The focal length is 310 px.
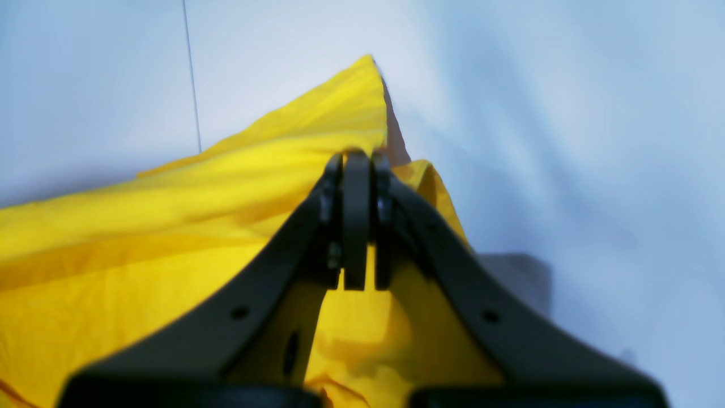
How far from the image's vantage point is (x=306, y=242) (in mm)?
78

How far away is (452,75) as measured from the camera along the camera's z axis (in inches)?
7.24

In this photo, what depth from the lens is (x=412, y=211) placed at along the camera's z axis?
0.088 metres

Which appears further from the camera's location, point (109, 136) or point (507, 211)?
point (109, 136)

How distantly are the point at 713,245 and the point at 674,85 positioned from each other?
8.2cm

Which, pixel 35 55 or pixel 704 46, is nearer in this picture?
pixel 704 46

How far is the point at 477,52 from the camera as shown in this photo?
0.181m

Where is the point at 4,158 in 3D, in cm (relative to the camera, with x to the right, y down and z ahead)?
(-32.9, -4.2, 27.8)

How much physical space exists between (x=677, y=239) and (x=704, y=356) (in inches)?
2.29

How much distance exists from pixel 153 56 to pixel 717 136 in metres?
0.360

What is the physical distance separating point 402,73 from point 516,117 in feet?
0.235

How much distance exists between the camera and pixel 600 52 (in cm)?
16.5

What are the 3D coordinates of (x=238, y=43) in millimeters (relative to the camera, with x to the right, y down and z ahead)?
(-90, -116, 223)

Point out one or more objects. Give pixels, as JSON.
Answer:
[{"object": "yellow cloth", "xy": [170, 226]}]

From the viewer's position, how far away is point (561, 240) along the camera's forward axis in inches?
6.53

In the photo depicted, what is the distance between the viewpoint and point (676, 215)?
15.3cm

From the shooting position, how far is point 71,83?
26.0 cm
